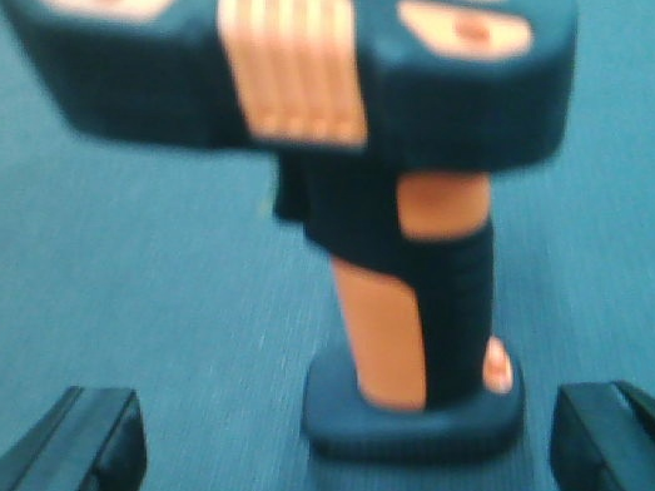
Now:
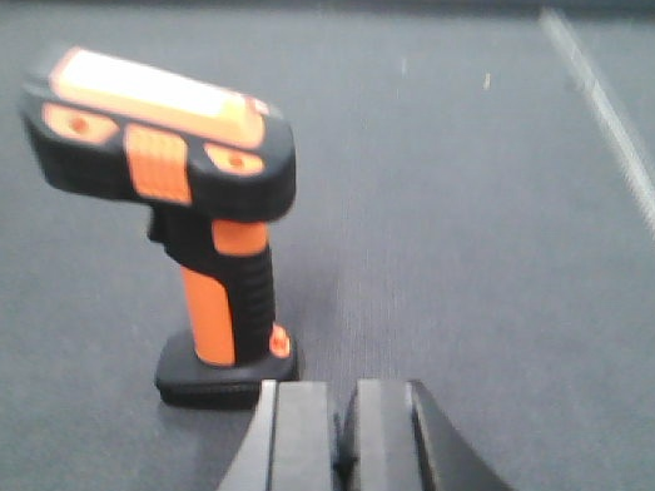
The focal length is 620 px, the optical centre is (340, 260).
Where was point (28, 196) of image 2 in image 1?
[113, 168]
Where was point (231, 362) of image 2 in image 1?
[419, 403]
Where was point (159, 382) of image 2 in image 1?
[307, 426]
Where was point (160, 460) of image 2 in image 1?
out of view
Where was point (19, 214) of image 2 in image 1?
[103, 192]
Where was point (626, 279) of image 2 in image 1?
out of view
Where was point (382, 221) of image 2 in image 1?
[591, 157]
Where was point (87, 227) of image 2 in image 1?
[185, 201]
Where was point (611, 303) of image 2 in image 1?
out of view
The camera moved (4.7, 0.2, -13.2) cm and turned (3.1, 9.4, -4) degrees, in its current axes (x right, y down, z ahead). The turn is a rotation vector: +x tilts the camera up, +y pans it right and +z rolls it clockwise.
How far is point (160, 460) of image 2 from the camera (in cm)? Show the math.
Match in image 1: out of view, so can't triangulate
Estimated depth: about 32.6 cm
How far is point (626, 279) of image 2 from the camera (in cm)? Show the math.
Match in image 1: out of view, so can't triangulate
Estimated depth: about 43.4 cm
